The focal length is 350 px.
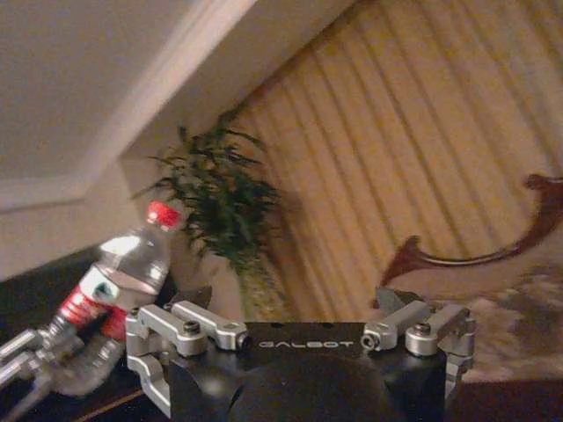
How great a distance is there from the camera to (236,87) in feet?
8.289

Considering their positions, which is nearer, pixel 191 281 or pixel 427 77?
pixel 427 77

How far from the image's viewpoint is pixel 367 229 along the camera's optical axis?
94.77 inches

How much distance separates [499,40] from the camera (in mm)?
1760

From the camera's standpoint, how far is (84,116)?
243.7 centimetres

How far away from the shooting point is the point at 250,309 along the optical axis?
2188 mm

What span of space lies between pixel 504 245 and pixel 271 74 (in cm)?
194.9

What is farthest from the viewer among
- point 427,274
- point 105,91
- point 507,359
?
point 105,91

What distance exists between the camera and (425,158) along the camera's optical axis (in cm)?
208.4

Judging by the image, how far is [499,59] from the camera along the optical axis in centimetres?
177.0

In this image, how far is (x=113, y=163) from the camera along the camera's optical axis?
2809mm

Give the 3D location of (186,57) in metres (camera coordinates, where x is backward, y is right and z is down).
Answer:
(-2.055, -0.544, -0.938)

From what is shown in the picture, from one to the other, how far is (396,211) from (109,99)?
6.924 feet

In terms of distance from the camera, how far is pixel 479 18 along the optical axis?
1.796 meters

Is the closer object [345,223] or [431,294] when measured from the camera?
[431,294]

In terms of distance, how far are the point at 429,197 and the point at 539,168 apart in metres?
0.562

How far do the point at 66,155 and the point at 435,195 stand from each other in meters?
2.837

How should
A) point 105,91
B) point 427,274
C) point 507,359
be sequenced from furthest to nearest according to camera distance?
point 105,91, point 427,274, point 507,359

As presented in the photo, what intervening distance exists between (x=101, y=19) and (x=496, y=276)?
2.207 meters

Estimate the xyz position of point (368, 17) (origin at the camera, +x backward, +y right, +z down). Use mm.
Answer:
(-2150, 571, -1239)

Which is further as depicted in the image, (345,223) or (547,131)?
(345,223)

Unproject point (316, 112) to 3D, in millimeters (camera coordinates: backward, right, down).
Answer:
(-2478, 279, -732)

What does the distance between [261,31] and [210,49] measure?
0.315 metres
